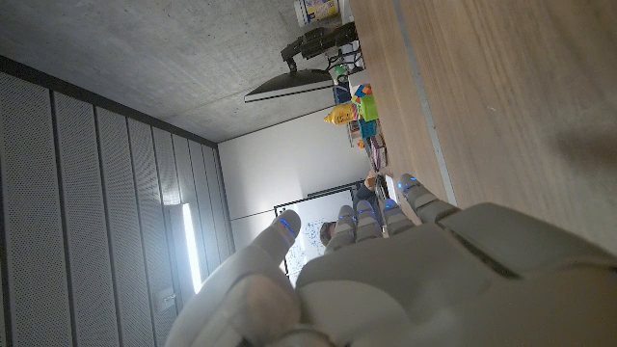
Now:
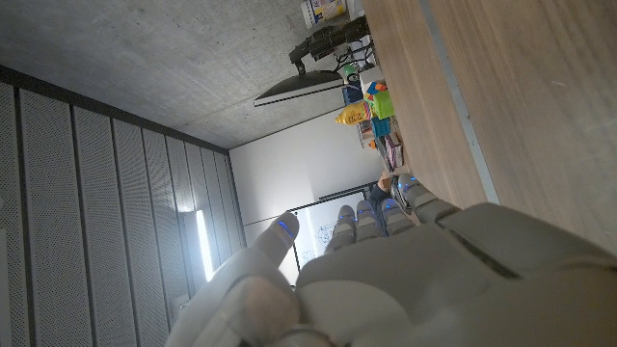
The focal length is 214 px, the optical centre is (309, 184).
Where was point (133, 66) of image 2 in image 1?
[119, 53]
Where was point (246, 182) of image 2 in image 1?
[234, 177]
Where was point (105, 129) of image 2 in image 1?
[88, 118]
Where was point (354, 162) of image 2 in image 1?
[342, 160]
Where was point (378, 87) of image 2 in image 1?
[365, 90]
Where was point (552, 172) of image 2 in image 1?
[489, 178]
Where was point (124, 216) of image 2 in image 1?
[107, 207]
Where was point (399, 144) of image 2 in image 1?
[383, 145]
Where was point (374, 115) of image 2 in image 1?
[361, 117]
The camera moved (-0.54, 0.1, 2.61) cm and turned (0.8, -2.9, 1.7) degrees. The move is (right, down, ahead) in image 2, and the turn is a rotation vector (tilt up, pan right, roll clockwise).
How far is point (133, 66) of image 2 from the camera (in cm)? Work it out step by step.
In image 1: (119, 53)
Lens distortion: small, but non-square pixels can throw off triangulation
Estimated depth ≈ 120.9 cm
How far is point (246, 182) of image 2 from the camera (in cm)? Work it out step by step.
In image 1: (234, 177)
Lens distortion: small
Corrected for the turn = (234, 177) rotated by (-0.8, 2.9, -1.7) degrees = (246, 182)
Disparity in x = 246 − 246 = 0 px, too small to triangulate
Estimated depth ≈ 253.5 cm
